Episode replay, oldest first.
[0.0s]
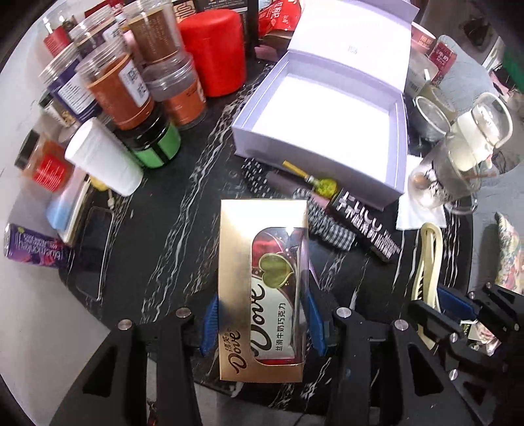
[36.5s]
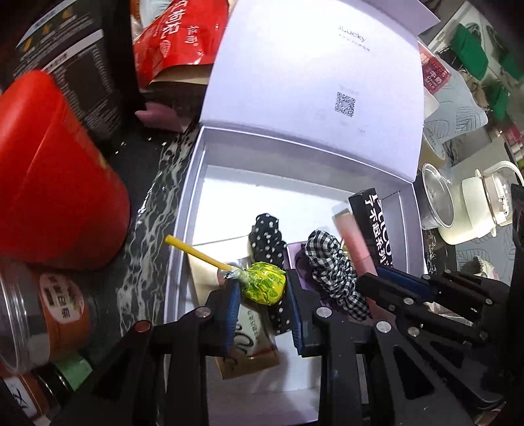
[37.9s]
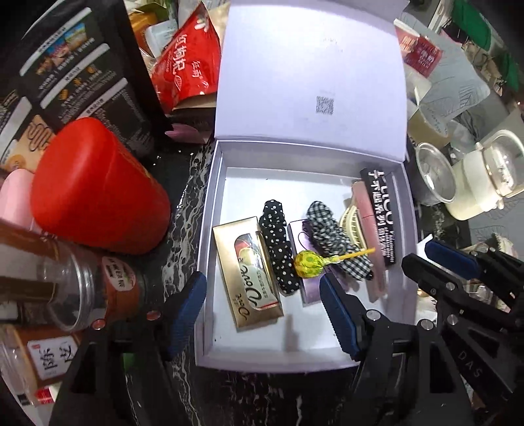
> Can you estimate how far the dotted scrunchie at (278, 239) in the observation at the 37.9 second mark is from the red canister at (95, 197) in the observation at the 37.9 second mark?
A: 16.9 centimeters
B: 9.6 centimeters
A
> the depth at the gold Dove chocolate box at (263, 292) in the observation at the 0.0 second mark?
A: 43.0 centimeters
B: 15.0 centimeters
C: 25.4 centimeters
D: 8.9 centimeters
D
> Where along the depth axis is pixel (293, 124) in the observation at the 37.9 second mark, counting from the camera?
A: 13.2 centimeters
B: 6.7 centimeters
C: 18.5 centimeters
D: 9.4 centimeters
C
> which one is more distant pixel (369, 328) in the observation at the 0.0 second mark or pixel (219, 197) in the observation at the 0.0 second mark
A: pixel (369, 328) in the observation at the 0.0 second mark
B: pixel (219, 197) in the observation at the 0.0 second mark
B
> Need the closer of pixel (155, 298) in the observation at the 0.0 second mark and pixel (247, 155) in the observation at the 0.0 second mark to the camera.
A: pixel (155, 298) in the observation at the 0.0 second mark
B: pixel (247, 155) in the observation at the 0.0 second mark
A
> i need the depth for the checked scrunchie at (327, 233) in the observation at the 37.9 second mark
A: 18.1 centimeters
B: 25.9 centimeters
A
